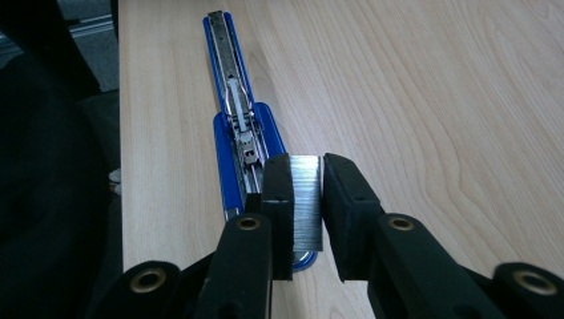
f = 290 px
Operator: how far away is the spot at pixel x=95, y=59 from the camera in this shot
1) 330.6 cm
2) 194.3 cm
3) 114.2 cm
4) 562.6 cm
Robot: 3) 114.2 cm
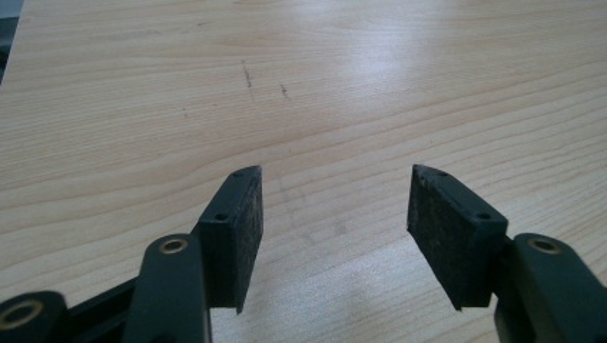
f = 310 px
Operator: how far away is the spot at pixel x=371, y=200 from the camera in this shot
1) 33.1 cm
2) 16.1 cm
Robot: 2) 16.1 cm
